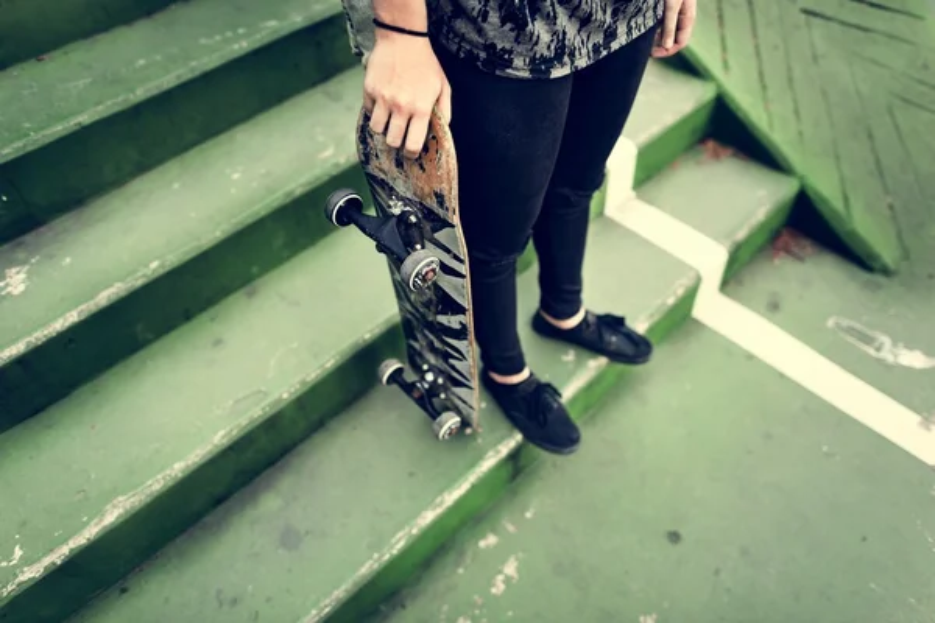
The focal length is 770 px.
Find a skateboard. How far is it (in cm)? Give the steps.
Pixel: (419, 268)
Edges: (363, 109), (454, 433)
Size in the image = √((454 − 363)² + (433 − 109)²) = 337 px
Real size ≈ 62.5 cm
Depth = focal length × real size ÷ size in the image = 770 × 62.5 ÷ 337 = 142.8 cm
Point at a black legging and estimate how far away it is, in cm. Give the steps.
Pixel: (532, 179)
Edges: (488, 366), (557, 80)
Size in the image = √((557 − 488)² + (366 − 80)²) = 294 px
Real size ≈ 55.3 cm
Depth = focal length × real size ÷ size in the image = 770 × 55.3 ÷ 294 = 144.8 cm
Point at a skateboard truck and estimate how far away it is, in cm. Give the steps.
Pixel: (388, 235)
Edges: (332, 193), (437, 273)
Size in the image = √((437 − 332)² + (273 − 193)²) = 132 px
Real size ≈ 23.8 cm
Depth = focal length × real size ÷ size in the image = 770 × 23.8 ÷ 132 = 138.8 cm
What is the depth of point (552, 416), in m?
1.86
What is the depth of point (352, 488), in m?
1.78
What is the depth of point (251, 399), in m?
1.74
